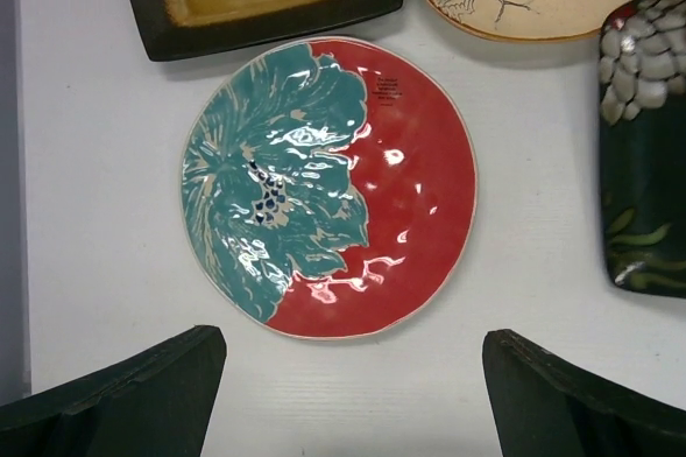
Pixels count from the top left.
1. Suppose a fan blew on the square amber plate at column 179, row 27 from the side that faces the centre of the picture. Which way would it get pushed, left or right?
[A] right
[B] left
B
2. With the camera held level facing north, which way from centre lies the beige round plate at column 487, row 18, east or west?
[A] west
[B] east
B
